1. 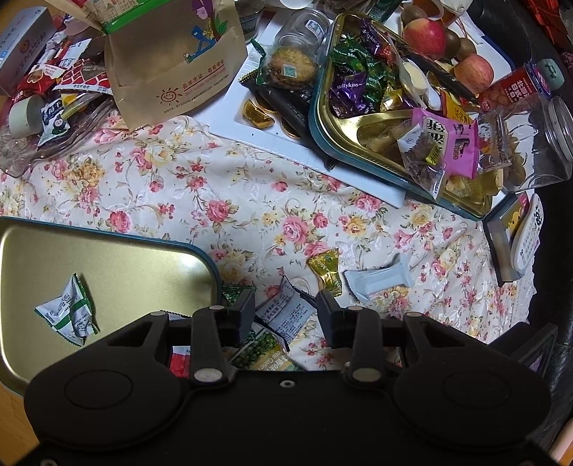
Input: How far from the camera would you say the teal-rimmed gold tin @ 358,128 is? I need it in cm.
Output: 22.4 cm
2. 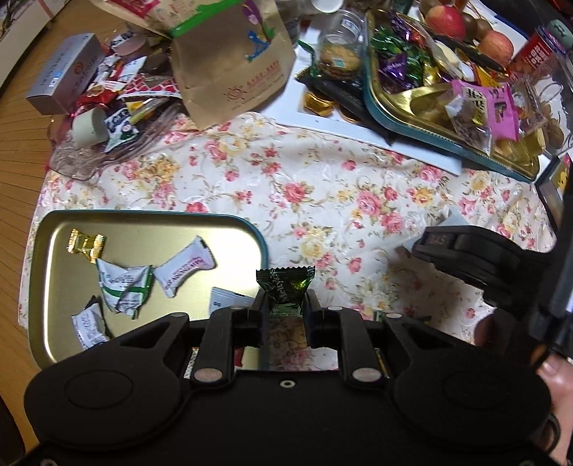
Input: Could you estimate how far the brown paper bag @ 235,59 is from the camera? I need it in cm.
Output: 23.0 cm
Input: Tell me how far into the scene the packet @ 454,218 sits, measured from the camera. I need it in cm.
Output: 27.0 cm
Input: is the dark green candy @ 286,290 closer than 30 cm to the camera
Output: Yep
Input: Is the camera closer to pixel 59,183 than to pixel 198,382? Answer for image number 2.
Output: Nope
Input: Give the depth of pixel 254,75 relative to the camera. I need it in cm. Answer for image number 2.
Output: 24.9 cm
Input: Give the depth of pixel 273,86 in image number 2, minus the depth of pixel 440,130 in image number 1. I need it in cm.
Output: 3.7 cm
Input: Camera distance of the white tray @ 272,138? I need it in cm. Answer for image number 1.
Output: 25.7 cm
